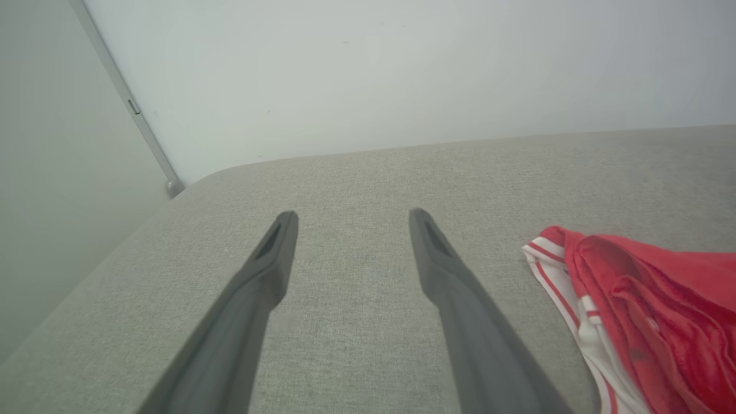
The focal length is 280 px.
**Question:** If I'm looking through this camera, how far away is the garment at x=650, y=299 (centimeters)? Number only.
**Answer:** 14.6

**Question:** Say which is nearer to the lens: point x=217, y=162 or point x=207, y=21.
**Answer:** point x=207, y=21

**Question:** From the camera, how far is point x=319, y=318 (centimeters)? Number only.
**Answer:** 21.9

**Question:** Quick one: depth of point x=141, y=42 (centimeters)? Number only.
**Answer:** 61.6

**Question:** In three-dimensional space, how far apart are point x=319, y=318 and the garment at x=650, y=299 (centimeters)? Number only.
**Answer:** 20.9

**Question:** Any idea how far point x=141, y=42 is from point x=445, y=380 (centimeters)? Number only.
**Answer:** 85.8

